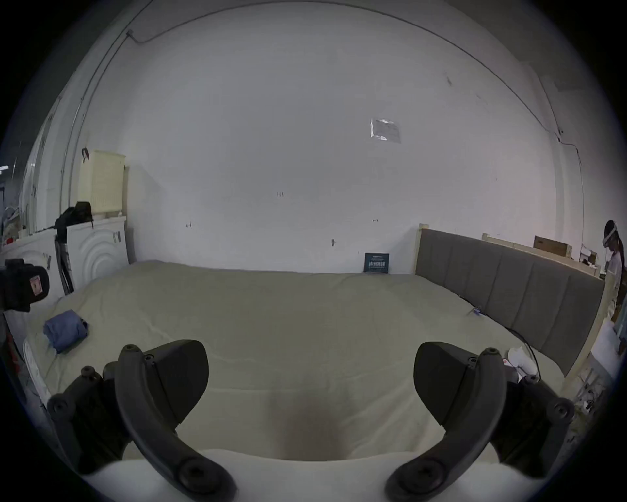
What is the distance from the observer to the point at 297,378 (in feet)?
1.14

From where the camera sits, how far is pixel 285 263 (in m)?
1.16

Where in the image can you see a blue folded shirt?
(64,329)

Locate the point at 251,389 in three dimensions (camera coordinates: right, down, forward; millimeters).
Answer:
(-129, 285, 303)

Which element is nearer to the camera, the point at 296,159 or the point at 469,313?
the point at 469,313

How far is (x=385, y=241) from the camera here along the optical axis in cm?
118.2

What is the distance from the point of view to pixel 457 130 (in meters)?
1.03

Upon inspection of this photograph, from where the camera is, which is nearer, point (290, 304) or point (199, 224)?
point (290, 304)

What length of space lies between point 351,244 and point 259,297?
68.2 cm

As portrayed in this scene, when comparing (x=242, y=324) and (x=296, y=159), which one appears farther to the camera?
(x=296, y=159)

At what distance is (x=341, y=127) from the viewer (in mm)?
1009

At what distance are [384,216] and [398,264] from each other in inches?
14.18

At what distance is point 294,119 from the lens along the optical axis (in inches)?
38.48

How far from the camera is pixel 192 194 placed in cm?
102.5

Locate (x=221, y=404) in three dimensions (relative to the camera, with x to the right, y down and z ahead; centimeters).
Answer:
(-17.9, 29.6, 24.9)

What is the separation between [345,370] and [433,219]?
124.5cm

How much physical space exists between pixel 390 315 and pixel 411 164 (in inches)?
40.90

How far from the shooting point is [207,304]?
0.62 metres
